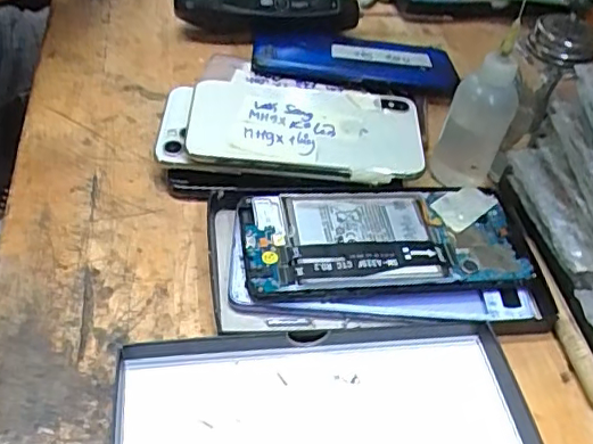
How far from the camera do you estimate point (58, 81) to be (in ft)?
1.399

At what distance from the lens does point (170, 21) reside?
1.573 ft

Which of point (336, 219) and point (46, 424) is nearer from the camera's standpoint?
point (46, 424)

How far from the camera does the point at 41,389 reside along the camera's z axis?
279 mm

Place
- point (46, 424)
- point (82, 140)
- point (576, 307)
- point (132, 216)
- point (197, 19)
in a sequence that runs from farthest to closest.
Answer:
1. point (197, 19)
2. point (82, 140)
3. point (132, 216)
4. point (576, 307)
5. point (46, 424)

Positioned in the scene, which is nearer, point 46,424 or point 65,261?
point 46,424

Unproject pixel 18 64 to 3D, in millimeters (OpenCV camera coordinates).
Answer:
(-273, -155, 627)

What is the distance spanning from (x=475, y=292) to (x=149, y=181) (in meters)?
0.195

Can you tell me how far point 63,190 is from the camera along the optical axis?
36.3cm

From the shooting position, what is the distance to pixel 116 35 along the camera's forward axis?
46.2 cm

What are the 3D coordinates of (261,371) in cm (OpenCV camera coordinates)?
(-1.6, 6.9, 29.2)

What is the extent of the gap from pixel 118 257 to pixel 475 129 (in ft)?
0.707

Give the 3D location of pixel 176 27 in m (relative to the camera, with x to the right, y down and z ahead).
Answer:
(-0.091, -0.148, 0.486)

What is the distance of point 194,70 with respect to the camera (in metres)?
0.461

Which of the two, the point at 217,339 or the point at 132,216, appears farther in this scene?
the point at 132,216

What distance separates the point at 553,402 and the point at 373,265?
10.6 cm

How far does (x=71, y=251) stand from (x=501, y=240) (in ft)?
0.756

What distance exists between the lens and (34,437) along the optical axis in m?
0.264

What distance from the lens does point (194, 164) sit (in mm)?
365

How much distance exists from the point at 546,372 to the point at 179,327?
0.182 metres

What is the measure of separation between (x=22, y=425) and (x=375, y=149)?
0.229 meters

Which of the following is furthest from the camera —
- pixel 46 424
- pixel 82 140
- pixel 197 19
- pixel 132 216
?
pixel 197 19

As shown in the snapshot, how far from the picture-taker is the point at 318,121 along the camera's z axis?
1.230 ft
